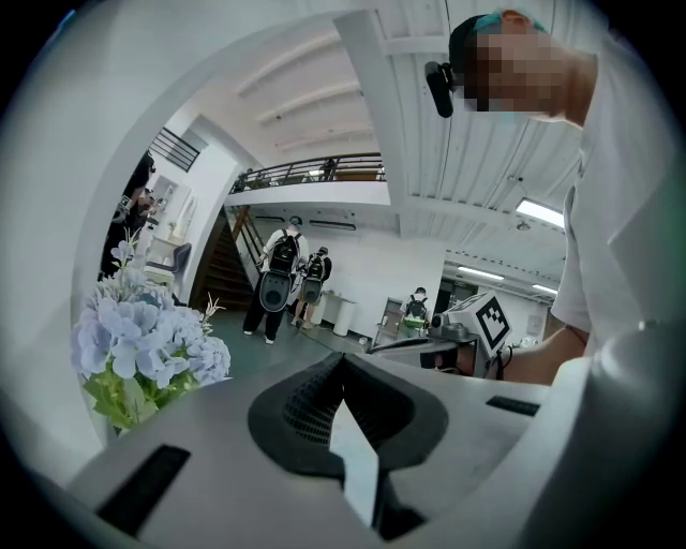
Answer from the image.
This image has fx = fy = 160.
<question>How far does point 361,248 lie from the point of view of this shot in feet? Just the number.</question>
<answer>12</answer>
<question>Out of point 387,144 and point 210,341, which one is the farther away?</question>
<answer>point 387,144</answer>
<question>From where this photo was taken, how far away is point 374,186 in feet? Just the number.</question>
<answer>8</answer>
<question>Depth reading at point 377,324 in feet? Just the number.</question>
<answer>10</answer>
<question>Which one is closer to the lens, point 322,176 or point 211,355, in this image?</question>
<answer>point 211,355</answer>
